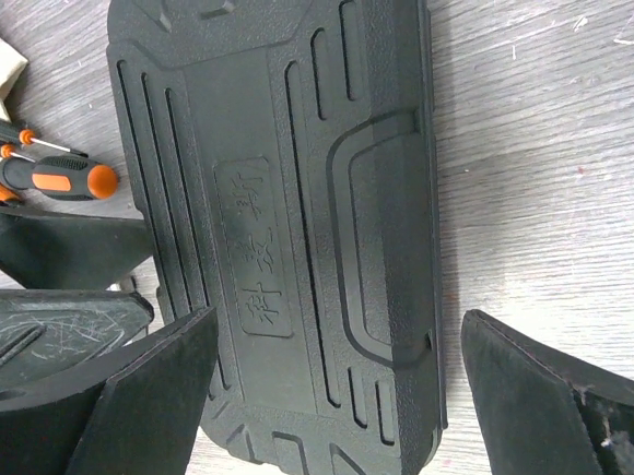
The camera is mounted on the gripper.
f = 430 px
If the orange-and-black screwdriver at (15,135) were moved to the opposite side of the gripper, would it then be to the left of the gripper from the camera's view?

no

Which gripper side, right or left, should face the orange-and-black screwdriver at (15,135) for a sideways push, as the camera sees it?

left

